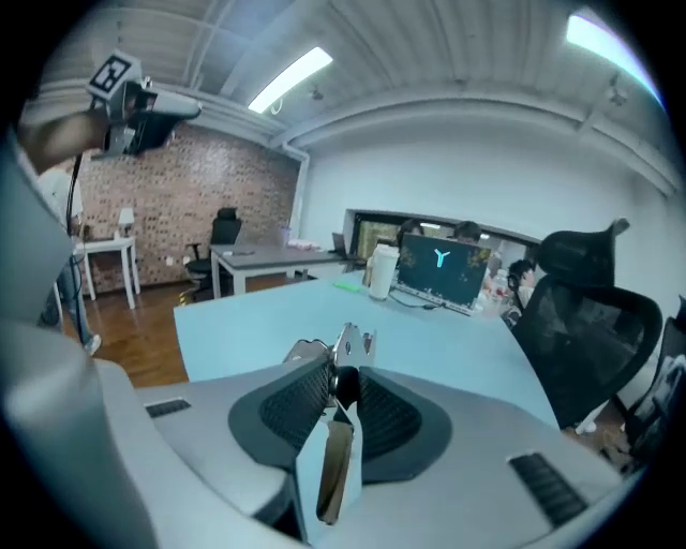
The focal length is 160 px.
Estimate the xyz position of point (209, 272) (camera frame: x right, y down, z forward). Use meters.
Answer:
(-1.374, 0.009, 1.406)

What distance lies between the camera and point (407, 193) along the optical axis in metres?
1.772

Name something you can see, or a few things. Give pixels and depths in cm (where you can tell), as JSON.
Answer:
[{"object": "black office chair", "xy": [586, 321]}, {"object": "laptop", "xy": [442, 268], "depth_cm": 57.9}]

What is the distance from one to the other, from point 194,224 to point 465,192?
11.008 ft

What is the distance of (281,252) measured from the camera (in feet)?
4.054

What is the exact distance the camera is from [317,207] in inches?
100.94

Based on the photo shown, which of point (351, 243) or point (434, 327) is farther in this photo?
point (351, 243)

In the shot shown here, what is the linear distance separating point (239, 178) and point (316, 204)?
4.266 ft

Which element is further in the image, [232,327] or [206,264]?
[206,264]

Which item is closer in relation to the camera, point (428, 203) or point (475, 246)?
point (475, 246)

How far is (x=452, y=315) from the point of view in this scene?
519 millimetres

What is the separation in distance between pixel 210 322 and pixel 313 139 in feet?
8.677

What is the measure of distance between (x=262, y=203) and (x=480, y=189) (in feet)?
9.981

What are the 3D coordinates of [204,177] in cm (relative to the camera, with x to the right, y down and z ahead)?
(-188.5, -129.9, 162.1)

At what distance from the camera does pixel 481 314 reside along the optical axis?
1.784 feet

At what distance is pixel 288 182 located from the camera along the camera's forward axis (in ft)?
8.825

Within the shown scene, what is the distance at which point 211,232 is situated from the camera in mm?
1904

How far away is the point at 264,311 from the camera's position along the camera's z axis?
1.290ft
